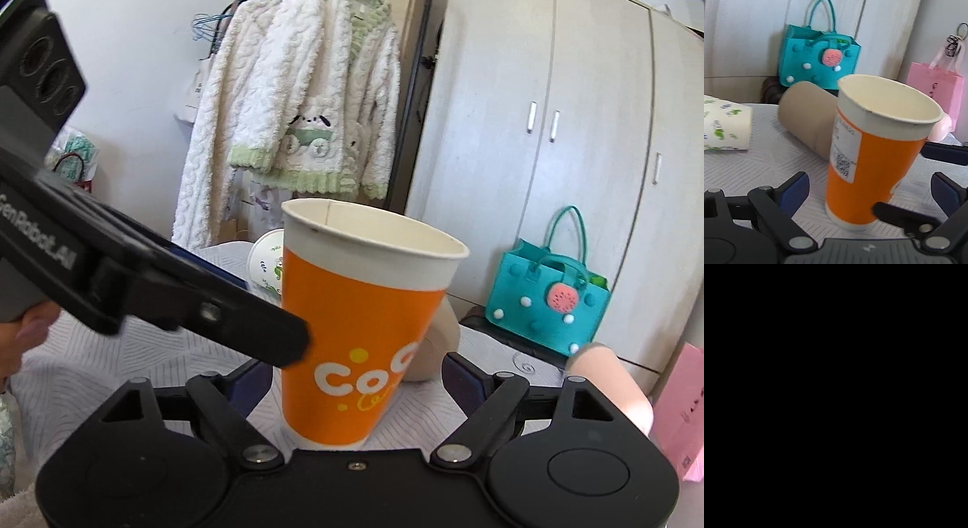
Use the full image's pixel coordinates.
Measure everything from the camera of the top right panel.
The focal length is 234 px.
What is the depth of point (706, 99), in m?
0.22
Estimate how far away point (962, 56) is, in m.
0.98
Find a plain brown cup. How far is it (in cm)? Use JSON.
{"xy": [811, 118], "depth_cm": 27.7}
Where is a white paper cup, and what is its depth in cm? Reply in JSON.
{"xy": [717, 124], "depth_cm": 21.7}
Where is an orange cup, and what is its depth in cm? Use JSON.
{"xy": [874, 152], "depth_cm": 16.0}
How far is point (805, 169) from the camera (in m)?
0.27
